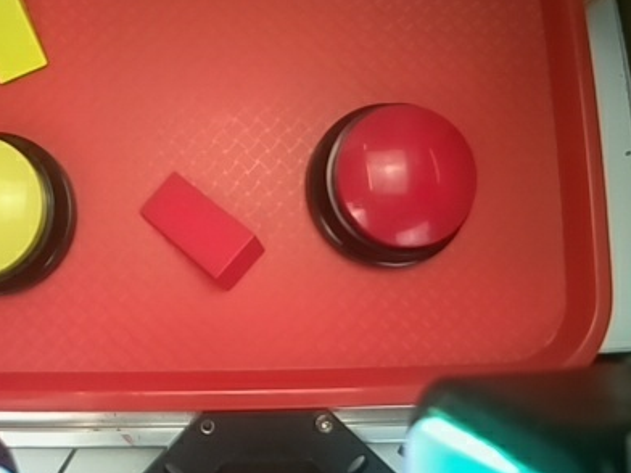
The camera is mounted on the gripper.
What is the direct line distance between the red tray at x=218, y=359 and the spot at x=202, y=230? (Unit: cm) 6.9
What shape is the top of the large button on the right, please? A rounded dome.
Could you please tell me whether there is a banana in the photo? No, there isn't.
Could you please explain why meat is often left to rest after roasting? Resting helps the meat hold on to its juices when it is carved.
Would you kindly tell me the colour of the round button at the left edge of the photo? The button at the left edge is yellow.
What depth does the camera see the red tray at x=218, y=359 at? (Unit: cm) 27.5
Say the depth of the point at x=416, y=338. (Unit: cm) 29.7
